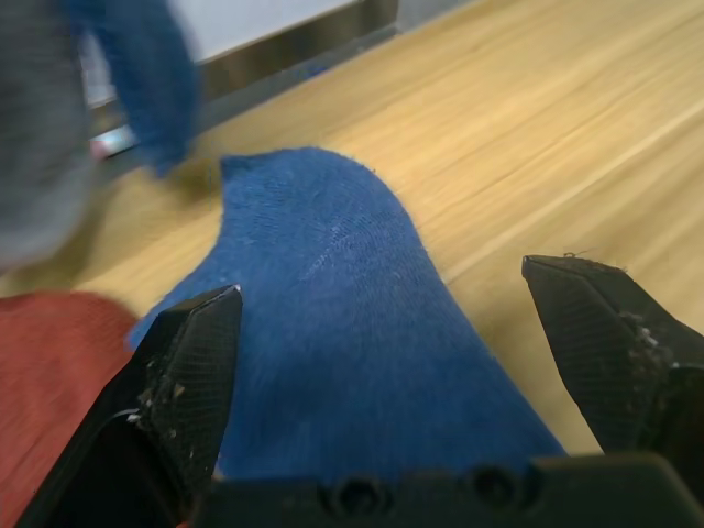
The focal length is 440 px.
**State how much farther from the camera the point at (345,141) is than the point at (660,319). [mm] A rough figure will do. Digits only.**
109

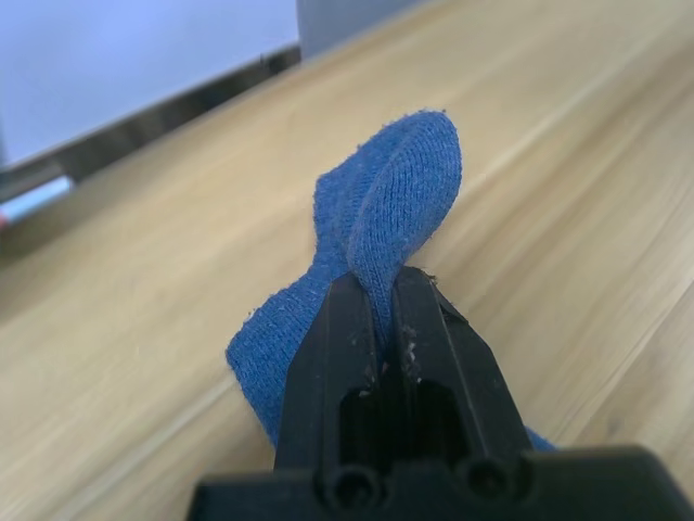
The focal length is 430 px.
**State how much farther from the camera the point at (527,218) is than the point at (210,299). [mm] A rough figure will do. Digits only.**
22

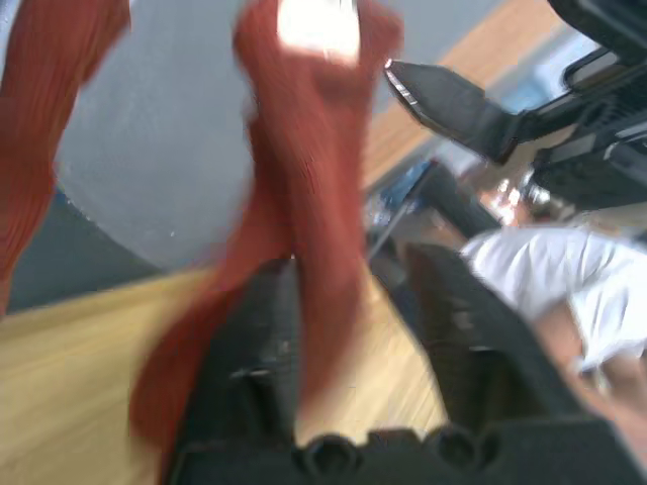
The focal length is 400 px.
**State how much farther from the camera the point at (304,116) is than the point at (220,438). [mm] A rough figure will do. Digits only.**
38

